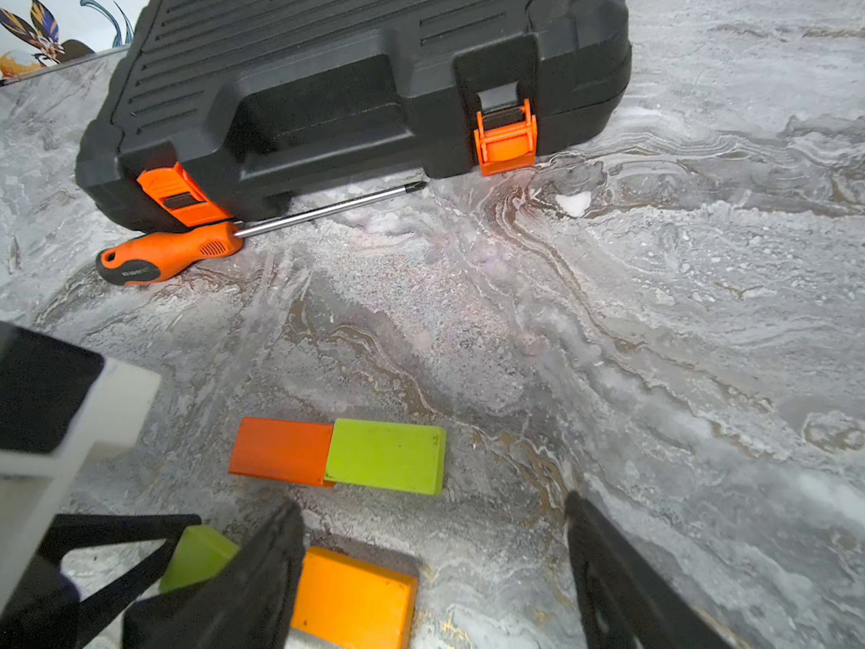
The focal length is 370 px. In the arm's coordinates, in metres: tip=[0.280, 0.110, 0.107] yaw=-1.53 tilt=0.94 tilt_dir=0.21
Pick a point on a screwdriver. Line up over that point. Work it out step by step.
Screwdriver: at (155, 256)
Spot straight below the gripper: (484, 516)
Offset right in the image ≈ -0.233 m
Offset up in the image ≈ 0.157 m
Image right, in the arm's axes = (cos(yaw), sin(yaw)) = (cos(-1.53), sin(-1.53)) = (0.041, -0.999)
Image up, in the arm's axes = (-sin(yaw), cos(yaw)) = (0.999, 0.041)
Move = offset right × image right + offset up × image up = -0.233 × (0.041, -0.999) + 0.157 × (0.999, 0.041) = (0.147, 0.239) m
Target = tip + move = (0.280, 0.110) + (0.147, 0.239) = (0.427, 0.349) m
Distance to move = √(0.147² + 0.239²) = 0.281 m
Lined up before moving (within 0.02 m)? 0.281 ≥ 0.02, so no
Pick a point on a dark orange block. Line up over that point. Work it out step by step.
Dark orange block: at (280, 448)
Spot straight below the gripper: (484, 516)
Offset right in the image ≈ -0.110 m
Offset up in the image ≈ 0.030 m
Image right, in the arm's axes = (cos(yaw), sin(yaw)) = (cos(-1.53), sin(-1.53)) = (0.041, -0.999)
Image up, in the arm's axes = (-sin(yaw), cos(yaw)) = (0.999, 0.041)
Move = offset right × image right + offset up × image up = -0.110 × (0.041, -0.999) + 0.030 × (0.999, 0.041) = (0.025, 0.111) m
Target = tip + move = (0.280, 0.110) + (0.025, 0.111) = (0.305, 0.221) m
Distance to move = √(0.025² + 0.111²) = 0.114 m
Lined up before moving (within 0.02 m)? 0.114 ≥ 0.02, so no
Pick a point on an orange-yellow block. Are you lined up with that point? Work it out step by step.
Orange-yellow block: at (353, 609)
Spot straight below the gripper: (484, 516)
Offset right in the image ≈ -0.060 m
Offset up in the image ≈ -0.036 m
Image right, in the arm's axes = (cos(yaw), sin(yaw)) = (cos(-1.53), sin(-1.53)) = (0.041, -0.999)
Image up, in the arm's axes = (-sin(yaw), cos(yaw)) = (0.999, 0.041)
Move = offset right × image right + offset up × image up = -0.060 × (0.041, -0.999) + (-0.036) × (0.999, 0.041) = (-0.038, 0.058) m
Target = tip + move = (0.280, 0.110) + (-0.038, 0.058) = (0.242, 0.168) m
Distance to move = √((-0.038)² + 0.058²) = 0.069 m
Lined up (within 0.02 m)? 0.069 ≥ 0.02, so no
